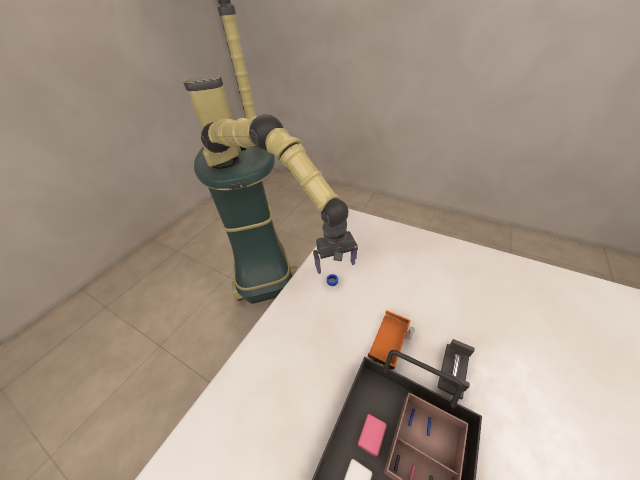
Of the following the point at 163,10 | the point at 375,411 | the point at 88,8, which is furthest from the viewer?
the point at 163,10

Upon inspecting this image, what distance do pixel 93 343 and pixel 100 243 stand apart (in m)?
0.76

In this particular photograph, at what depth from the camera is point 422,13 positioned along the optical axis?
5.313 feet

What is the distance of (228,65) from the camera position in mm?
2485

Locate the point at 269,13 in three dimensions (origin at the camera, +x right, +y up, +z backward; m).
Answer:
(-0.401, 1.797, -2.058)

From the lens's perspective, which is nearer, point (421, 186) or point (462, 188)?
point (462, 188)

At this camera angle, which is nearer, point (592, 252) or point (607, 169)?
point (607, 169)

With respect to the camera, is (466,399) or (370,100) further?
(370,100)

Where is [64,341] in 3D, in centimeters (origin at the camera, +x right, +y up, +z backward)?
(-163.2, -64.8, -165.7)

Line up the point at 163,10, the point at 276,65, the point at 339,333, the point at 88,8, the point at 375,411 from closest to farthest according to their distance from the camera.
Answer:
the point at 375,411 < the point at 339,333 < the point at 88,8 < the point at 163,10 < the point at 276,65

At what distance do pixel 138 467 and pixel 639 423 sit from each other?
5.843ft

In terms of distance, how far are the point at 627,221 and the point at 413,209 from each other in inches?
54.98

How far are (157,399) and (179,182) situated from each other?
177.8 centimetres

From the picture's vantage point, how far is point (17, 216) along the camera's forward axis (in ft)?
5.12

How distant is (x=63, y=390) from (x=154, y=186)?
1.51 m

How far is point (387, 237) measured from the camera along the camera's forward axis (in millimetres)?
1093

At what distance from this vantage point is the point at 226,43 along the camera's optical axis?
2.40 m

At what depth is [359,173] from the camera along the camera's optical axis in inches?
101.87

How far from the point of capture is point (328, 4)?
6.003ft

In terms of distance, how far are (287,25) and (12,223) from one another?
2.30 meters

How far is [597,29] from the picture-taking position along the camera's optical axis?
52.45 inches

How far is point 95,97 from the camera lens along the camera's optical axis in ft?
5.60

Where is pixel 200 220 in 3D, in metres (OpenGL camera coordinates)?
(-1.144, 0.187, -2.484)
